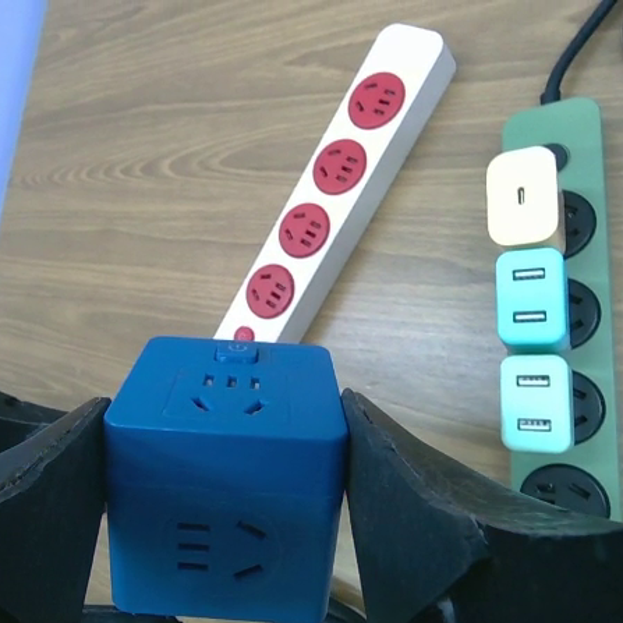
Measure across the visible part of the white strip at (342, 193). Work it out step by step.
Physical span ≈ 5.1 cm
Edge pixels: (304, 173), (374, 211)
Apparent span = √((374 − 304)² + (211 − 173)²) = 80 px
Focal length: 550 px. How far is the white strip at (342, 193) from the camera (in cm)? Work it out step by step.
Distance = focal length × physical span / apparent span = 550 × 5.1 / 80 = 35.1 cm
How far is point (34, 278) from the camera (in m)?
0.562
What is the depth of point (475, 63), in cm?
33.2
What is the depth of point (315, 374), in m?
0.157
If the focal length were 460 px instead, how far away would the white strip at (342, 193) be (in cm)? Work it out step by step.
Distance = focal length × physical span / apparent span = 460 × 5.1 / 80 = 29.3 cm
